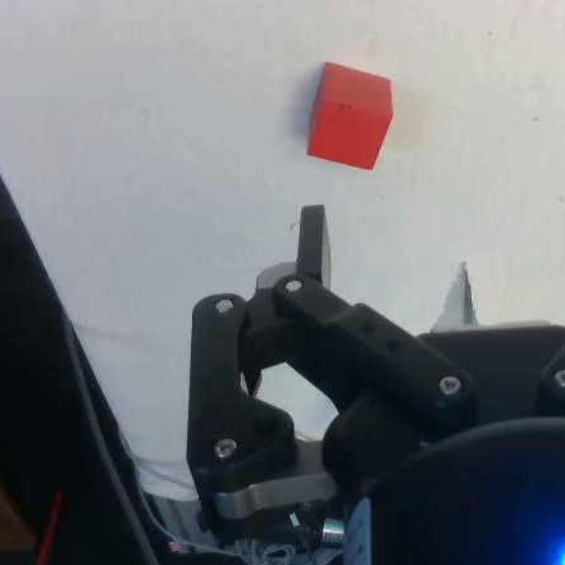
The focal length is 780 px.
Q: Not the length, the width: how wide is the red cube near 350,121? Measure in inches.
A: I'd say 2.1 in.
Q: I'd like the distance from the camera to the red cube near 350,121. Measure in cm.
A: Roughly 54.1 cm from the viewpoint.
